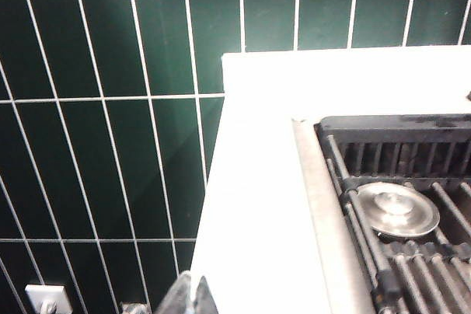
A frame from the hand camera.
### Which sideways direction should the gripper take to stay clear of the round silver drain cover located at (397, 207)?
left

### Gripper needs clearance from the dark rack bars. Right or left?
left

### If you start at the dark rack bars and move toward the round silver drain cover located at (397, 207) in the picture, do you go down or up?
up

